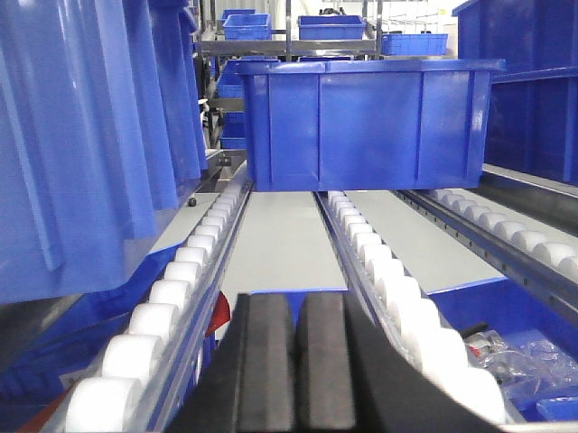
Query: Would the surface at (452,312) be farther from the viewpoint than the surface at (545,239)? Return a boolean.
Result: True
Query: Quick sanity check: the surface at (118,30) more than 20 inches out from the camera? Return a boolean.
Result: False
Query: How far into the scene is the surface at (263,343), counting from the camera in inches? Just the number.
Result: 4
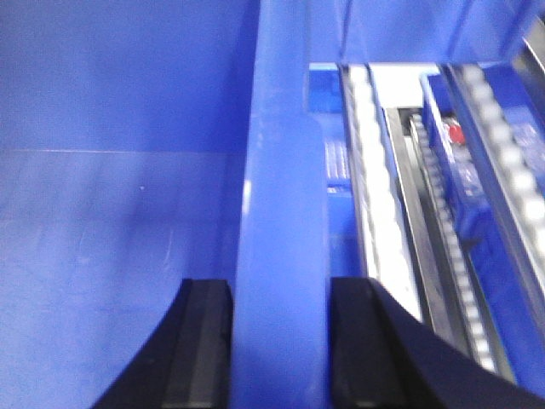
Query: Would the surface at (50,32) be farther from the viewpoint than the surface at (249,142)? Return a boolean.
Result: True
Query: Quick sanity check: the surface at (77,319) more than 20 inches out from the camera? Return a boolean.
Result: False
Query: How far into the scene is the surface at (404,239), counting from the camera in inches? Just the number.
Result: 16
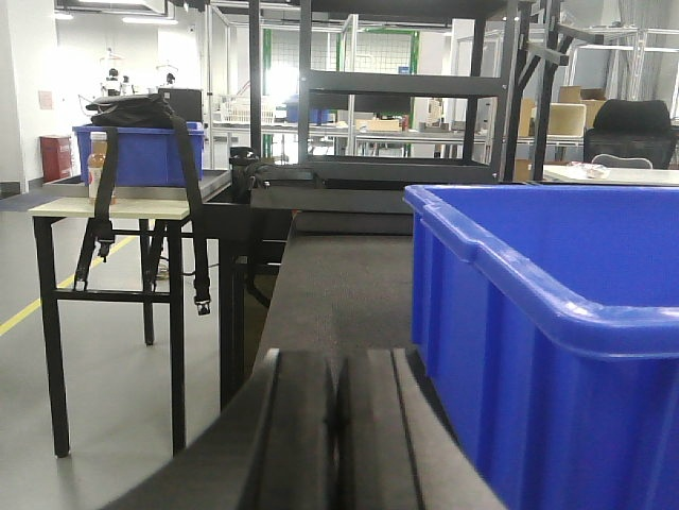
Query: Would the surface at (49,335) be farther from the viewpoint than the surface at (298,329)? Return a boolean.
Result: True
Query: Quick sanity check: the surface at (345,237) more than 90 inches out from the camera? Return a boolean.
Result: False
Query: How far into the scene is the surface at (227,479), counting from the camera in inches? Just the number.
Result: 3
